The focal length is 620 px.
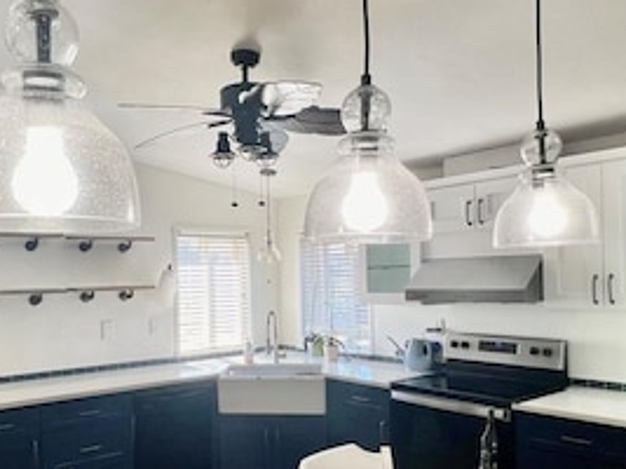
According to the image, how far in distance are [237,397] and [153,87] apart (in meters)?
2.09

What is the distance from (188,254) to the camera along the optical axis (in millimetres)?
4669

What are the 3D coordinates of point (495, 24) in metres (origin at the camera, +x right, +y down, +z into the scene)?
(0.62, -0.73, 2.39)

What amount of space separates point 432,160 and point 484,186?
0.58m

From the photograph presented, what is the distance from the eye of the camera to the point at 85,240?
4011 millimetres

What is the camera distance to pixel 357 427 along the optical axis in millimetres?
3896

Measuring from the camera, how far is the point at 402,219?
53.6 inches

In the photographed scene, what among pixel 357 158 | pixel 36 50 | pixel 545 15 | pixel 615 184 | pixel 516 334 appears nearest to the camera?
pixel 36 50

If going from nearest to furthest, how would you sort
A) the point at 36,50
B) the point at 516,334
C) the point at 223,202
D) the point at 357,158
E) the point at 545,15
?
the point at 36,50 < the point at 357,158 < the point at 545,15 < the point at 516,334 < the point at 223,202

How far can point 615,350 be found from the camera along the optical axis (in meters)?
3.47

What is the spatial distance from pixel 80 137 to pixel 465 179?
3.17 metres

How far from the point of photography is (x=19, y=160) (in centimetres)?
85

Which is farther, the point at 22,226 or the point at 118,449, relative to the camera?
the point at 118,449

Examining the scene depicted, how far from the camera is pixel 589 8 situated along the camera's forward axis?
2253mm

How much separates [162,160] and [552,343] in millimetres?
2739

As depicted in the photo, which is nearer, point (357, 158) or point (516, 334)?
point (357, 158)

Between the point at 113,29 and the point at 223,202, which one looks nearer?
the point at 113,29

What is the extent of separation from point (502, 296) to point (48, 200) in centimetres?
306

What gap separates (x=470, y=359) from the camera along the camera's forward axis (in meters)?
4.06

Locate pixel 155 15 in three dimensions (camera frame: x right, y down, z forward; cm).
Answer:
(-61, -81, 233)

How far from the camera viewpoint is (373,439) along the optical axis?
3817 millimetres

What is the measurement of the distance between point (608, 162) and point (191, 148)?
7.72 ft

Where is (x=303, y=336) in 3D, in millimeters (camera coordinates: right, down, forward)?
(-118, 876, 5137)
